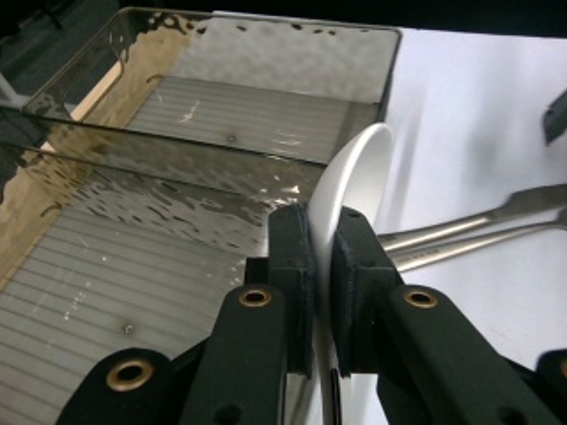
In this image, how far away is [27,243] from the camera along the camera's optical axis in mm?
303

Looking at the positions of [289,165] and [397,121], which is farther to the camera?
[397,121]

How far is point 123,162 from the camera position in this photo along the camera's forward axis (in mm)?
290

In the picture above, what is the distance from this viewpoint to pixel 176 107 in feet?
1.26

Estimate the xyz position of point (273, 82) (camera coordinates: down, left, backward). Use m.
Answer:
(-0.129, 0.010, -0.380)

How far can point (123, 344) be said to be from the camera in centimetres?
25.2

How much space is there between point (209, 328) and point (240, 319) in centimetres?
20.1

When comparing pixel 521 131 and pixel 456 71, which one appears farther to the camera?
pixel 456 71

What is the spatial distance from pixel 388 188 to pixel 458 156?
0.07 meters

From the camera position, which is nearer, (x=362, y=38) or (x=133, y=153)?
(x=133, y=153)

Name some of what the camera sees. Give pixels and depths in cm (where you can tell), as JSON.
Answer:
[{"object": "knife", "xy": [514, 211], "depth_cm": 28.1}, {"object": "spoon", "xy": [360, 177]}]

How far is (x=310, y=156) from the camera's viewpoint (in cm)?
33.1

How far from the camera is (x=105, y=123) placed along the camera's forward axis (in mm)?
367

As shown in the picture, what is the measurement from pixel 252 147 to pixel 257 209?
13.1 cm

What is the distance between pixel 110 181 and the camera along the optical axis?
0.26 m

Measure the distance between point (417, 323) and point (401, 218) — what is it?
23.5cm

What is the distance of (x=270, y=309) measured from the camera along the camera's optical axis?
0.225 ft

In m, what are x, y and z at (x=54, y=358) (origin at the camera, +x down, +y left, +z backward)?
(0.097, 0.152, -0.251)
